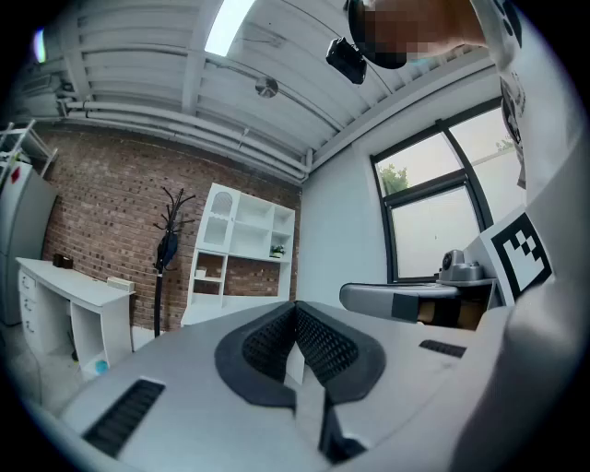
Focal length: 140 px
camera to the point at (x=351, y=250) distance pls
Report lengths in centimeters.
About 135.3 centimeters.
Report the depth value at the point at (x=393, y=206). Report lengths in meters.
About 1.334 meters.
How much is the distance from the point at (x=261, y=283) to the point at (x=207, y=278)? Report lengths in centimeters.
About 69.6 centimeters.
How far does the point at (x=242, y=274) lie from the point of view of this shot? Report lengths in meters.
About 1.563 meters.
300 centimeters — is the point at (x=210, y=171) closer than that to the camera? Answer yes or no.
Yes.
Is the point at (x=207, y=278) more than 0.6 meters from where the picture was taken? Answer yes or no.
Yes.
